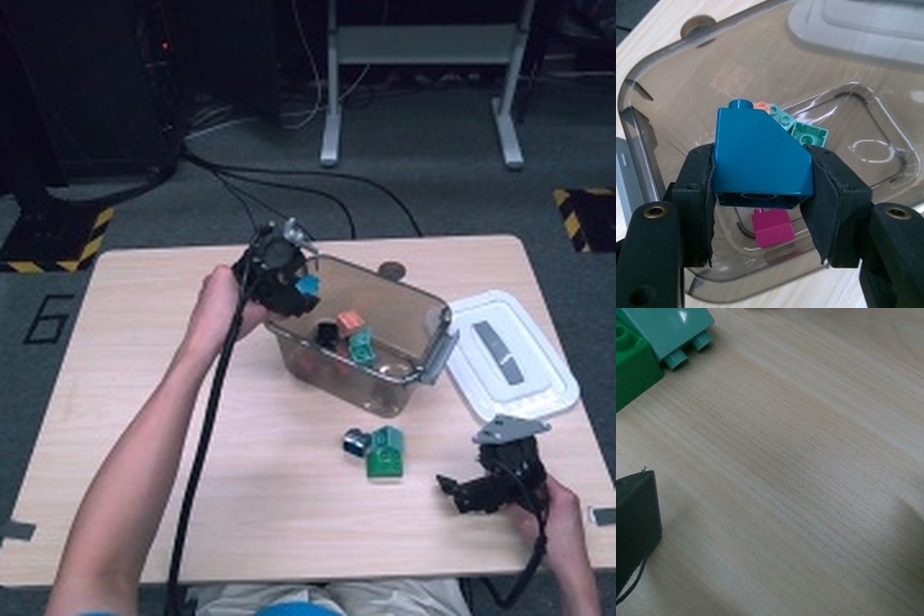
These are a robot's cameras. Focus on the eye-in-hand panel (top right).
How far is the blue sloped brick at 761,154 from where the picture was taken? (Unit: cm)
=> 10.0cm.
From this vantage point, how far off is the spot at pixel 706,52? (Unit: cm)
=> 20.0cm.
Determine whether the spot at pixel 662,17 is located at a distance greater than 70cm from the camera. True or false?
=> False.
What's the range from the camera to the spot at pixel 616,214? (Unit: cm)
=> 27.7cm.
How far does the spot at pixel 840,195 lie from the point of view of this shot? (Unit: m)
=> 0.077m.
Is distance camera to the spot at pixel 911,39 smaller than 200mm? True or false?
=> False.
